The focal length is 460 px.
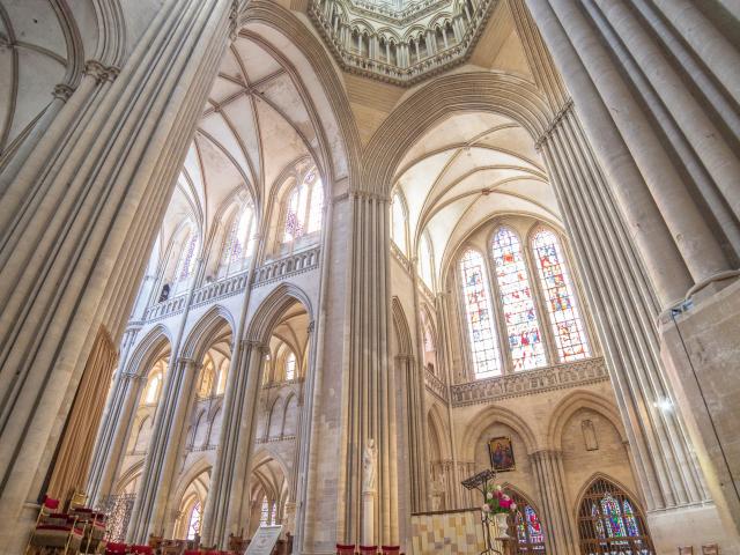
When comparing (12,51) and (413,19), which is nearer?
(12,51)

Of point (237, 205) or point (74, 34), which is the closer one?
point (74, 34)

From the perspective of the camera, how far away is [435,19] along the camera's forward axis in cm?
1470

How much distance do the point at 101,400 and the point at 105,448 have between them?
9941 mm

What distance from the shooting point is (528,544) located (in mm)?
14359

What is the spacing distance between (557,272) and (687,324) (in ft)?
53.0

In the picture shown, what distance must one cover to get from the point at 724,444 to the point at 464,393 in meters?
15.4

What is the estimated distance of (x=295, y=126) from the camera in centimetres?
1495

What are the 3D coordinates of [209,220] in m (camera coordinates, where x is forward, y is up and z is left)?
(17.62, 2.18, 6.09)

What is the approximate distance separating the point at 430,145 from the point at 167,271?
1131 cm

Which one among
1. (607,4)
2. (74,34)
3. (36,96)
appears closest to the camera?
(607,4)

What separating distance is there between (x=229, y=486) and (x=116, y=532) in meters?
5.79

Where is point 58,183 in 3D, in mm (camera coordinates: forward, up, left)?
(4871, 991, 3276)

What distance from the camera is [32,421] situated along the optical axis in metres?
3.79

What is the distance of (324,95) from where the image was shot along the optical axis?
13.6m

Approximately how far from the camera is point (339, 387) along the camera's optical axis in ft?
34.0

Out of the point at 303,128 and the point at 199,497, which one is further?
the point at 199,497

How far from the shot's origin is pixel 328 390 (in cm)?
1054

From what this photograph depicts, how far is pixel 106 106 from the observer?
5652 millimetres

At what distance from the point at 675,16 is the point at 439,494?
46.8 ft

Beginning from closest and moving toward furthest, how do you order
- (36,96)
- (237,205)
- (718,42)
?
(718,42), (36,96), (237,205)

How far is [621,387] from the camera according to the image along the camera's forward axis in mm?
7281

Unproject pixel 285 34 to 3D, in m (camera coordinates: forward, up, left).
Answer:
(12.25, 6.44, 2.25)
